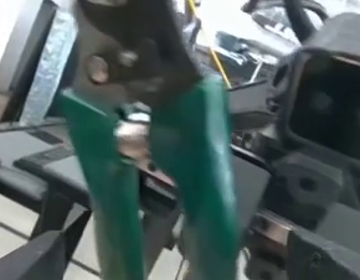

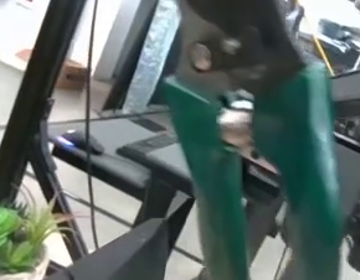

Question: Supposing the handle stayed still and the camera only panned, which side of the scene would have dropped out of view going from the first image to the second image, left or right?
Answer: Right

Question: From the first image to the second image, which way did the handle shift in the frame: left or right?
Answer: Right

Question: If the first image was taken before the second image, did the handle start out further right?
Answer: No

